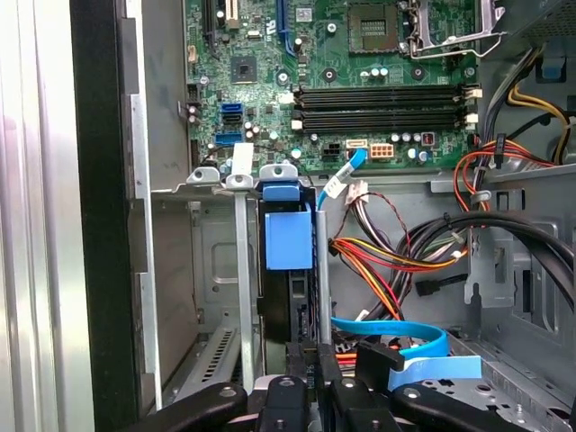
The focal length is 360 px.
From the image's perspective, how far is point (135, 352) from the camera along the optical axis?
5.93 inches

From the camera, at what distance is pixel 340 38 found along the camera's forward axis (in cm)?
29.8

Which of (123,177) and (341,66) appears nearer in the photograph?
(123,177)

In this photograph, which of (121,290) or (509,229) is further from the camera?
(509,229)

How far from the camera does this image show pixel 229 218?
12.52 inches

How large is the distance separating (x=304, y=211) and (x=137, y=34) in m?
0.107

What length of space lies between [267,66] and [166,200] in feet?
0.474

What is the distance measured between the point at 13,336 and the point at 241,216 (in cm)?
30.1

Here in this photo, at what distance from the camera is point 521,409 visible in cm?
20.1

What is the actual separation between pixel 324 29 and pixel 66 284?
32.3 centimetres

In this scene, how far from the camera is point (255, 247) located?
6.62 inches

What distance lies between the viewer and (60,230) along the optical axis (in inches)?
12.65

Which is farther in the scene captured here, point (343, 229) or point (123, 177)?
point (343, 229)

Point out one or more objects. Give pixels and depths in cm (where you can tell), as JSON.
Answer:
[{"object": "blue ribbon cable", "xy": [404, 333]}, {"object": "disk", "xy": [288, 301], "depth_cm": 16.9}]

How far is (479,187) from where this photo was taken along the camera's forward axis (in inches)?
11.19

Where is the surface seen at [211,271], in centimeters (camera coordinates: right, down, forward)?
(-6.9, 4.5, 32.0)

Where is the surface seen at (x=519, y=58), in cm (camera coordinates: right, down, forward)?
(19.9, -13.9, 30.2)

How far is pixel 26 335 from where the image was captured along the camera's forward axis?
0.325m
